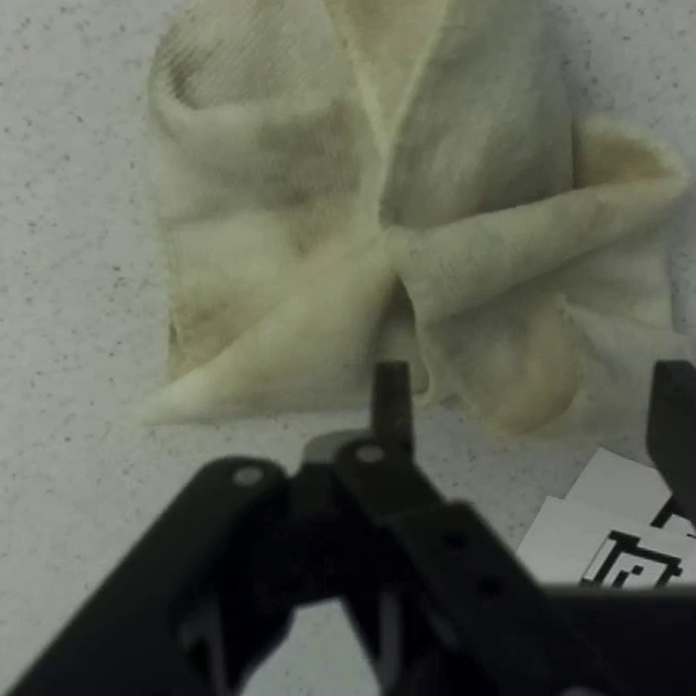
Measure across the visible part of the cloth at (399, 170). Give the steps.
True size: about 16.3 cm
Opposite edges: (152, 167), (685, 174)
Size in the image = sqrt((685 - 152)^2 + (174 - 167)^2) = 533 px
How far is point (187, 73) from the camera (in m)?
0.239
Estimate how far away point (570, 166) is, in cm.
23.4
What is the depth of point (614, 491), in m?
0.324
